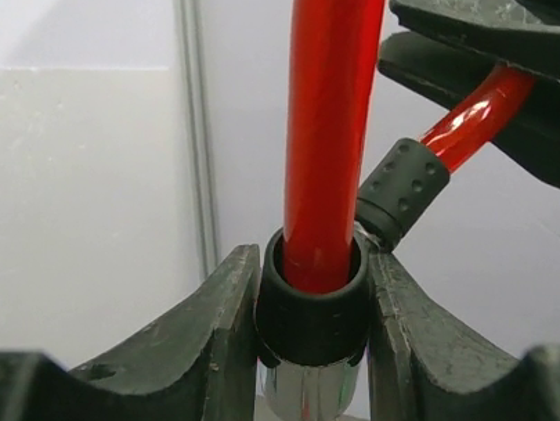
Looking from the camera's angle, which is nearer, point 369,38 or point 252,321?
point 369,38

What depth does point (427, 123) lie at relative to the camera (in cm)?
84.6

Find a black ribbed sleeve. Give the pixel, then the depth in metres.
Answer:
(403, 182), 0.136 metres

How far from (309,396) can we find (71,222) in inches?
30.91

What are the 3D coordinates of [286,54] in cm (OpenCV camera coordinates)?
(1.2, -24.7, 94.2)

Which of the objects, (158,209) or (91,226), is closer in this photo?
(91,226)

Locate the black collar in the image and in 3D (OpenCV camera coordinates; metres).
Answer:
(315, 320), at (0.007, 0.020, 0.111)

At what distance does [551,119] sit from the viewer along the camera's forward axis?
160 millimetres

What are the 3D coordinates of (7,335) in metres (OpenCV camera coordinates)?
(-0.341, 0.156, 0.780)

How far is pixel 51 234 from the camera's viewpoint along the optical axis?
827mm

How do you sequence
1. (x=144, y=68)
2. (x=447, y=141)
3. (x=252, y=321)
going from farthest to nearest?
(x=144, y=68), (x=447, y=141), (x=252, y=321)

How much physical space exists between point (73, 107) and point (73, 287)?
0.822 feet

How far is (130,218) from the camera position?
94.3 centimetres

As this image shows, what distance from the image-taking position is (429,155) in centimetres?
14.0

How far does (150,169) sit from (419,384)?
0.935 meters

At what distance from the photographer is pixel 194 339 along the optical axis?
88mm

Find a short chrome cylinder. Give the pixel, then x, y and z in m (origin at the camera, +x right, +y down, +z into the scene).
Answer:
(303,389), at (0.005, 0.036, 0.122)

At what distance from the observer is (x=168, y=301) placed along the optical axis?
102.7 centimetres

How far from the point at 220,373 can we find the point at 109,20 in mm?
889

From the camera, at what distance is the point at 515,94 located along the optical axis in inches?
6.01
